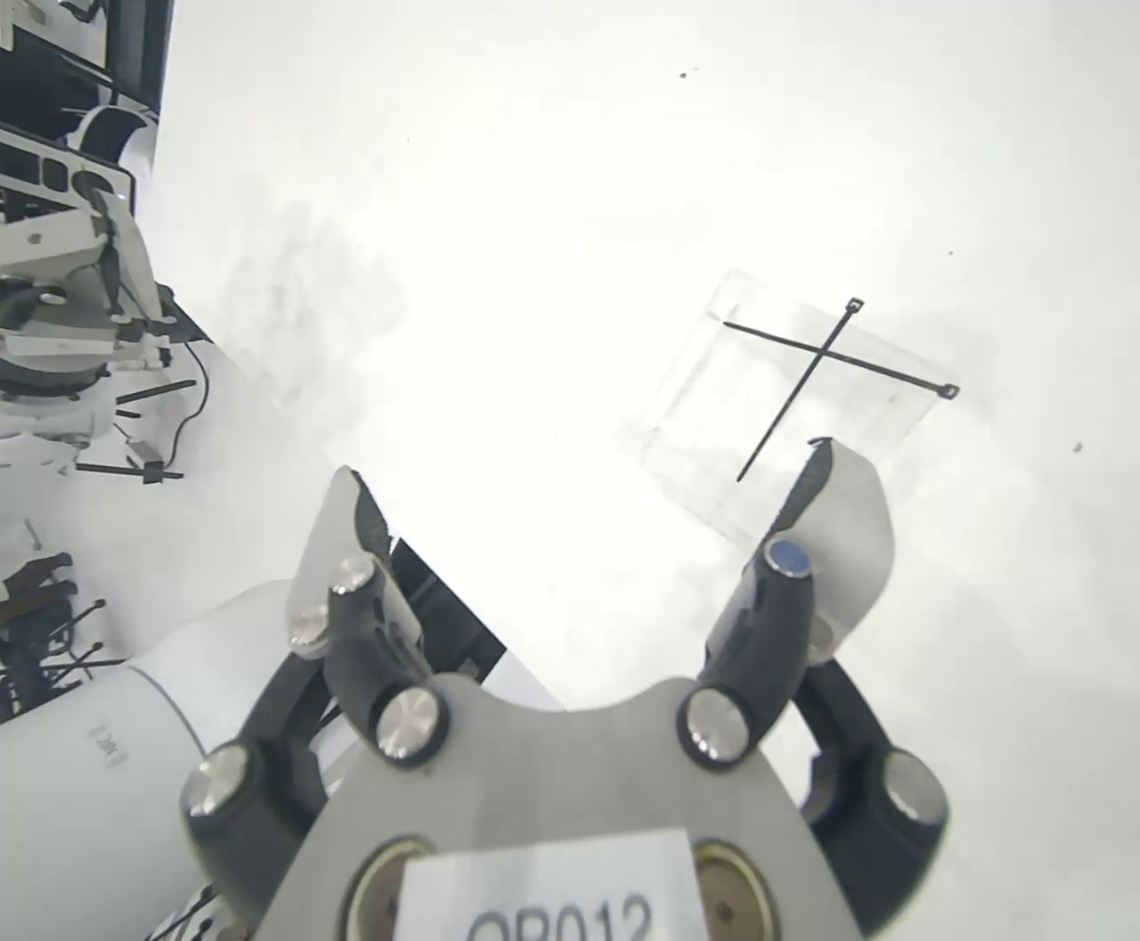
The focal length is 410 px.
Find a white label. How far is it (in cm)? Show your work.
Position in the image: (631, 887)
Edges: (403, 884), (696, 884)
Size in pixels = 696 − 403 = 293 px
Physical size ≈ 3.3 cm
Depth = focal length × physical size ÷ size in pixels = 410 × 3.3 ÷ 293 = 4.6 cm
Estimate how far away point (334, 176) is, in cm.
32.7
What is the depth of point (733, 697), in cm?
6.1
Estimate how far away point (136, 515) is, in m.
2.413
